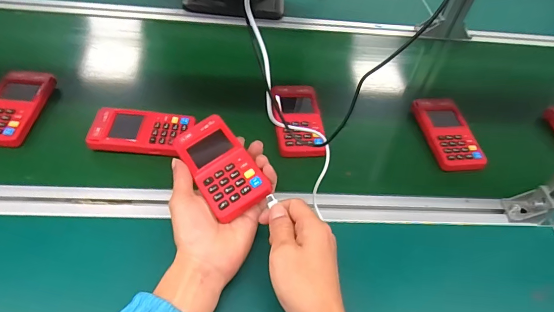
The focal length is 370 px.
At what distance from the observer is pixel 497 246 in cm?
46.0

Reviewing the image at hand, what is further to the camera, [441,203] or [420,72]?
[420,72]

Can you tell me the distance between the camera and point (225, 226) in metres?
0.398

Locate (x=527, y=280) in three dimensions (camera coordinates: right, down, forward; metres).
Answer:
(0.293, 0.146, 0.432)

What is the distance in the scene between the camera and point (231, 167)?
1.388ft

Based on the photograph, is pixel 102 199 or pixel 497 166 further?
pixel 497 166

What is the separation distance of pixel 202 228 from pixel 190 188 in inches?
2.03

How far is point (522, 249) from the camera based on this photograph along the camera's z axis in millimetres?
456

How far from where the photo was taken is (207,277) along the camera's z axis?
364 millimetres

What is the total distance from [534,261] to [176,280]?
0.420 metres

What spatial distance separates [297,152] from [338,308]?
0.247m

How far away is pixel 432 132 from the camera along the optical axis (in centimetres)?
55.4

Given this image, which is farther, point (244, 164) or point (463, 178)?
point (463, 178)

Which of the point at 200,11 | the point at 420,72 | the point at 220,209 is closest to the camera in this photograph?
the point at 220,209

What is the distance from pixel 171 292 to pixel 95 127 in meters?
0.272

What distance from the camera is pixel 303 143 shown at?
52.1 cm

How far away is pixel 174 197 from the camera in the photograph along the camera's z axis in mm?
397

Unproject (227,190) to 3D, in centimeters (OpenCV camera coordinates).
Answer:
(-5.4, 3.8, 40.8)

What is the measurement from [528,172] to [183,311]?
748 mm

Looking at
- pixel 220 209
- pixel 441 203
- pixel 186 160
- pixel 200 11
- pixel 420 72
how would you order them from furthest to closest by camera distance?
pixel 420 72 → pixel 200 11 → pixel 441 203 → pixel 186 160 → pixel 220 209

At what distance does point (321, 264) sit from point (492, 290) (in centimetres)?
23.8

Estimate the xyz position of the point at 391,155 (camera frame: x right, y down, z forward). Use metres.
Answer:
(0.309, -0.002, 0.994)

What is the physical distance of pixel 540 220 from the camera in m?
0.485
